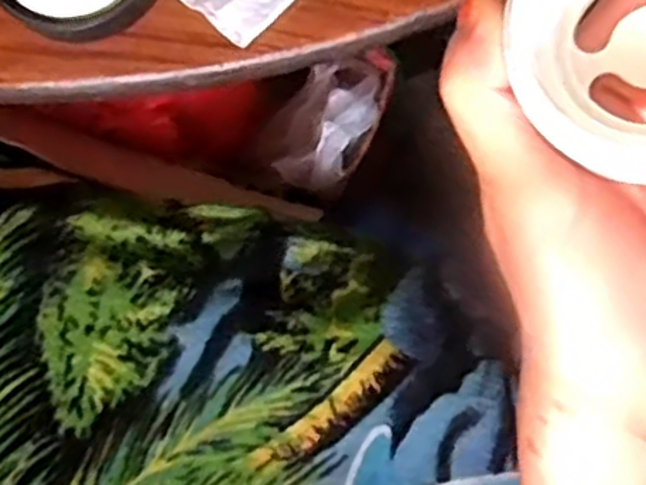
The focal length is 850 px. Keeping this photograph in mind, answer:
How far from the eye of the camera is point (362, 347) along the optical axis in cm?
57.2

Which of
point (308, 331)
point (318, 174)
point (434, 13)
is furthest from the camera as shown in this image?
point (318, 174)

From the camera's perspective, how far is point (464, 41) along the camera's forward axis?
0.194 meters

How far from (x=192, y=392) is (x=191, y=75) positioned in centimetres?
29.8

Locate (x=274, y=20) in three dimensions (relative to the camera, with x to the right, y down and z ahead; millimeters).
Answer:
(-18, -83, 314)

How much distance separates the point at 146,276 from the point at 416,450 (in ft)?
0.698

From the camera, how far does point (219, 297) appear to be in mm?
579

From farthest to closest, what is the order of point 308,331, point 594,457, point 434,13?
point 308,331, point 434,13, point 594,457

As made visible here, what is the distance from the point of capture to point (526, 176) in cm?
19.2

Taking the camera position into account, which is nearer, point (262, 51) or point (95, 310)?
point (262, 51)

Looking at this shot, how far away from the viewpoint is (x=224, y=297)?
1.901ft

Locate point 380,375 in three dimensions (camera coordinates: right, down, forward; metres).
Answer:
(0.040, 0.087, 0.568)

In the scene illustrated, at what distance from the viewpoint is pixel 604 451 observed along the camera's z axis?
0.735 ft

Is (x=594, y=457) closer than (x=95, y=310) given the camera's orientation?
Yes

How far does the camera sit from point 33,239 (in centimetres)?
58.8

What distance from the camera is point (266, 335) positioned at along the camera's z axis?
572mm

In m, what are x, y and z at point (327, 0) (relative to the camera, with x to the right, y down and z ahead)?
(0.002, -0.092, 0.317)

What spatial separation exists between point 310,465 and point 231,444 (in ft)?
0.174

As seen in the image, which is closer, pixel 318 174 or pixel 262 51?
pixel 262 51

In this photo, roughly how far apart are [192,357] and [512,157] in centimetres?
41.3

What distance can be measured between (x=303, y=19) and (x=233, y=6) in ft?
0.085

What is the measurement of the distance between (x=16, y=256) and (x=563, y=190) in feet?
1.550

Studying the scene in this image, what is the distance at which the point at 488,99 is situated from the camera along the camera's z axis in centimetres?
19.3
